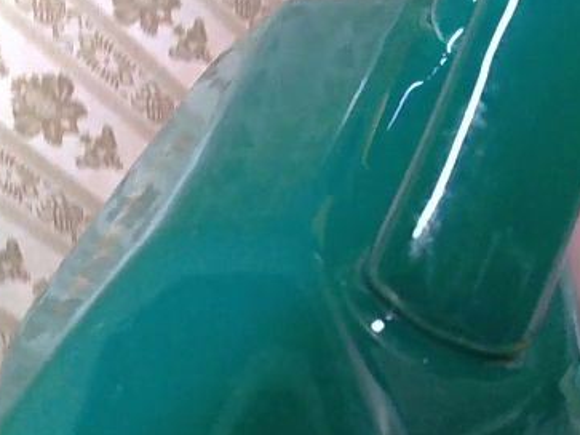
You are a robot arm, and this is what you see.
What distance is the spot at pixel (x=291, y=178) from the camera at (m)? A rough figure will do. 0.07
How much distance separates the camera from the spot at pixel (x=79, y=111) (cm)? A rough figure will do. 60
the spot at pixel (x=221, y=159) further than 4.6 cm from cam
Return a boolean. true
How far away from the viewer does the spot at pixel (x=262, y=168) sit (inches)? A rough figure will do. 3
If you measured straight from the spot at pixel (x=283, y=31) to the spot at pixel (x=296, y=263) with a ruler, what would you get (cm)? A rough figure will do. 5
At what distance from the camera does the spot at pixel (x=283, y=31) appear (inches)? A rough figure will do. 4
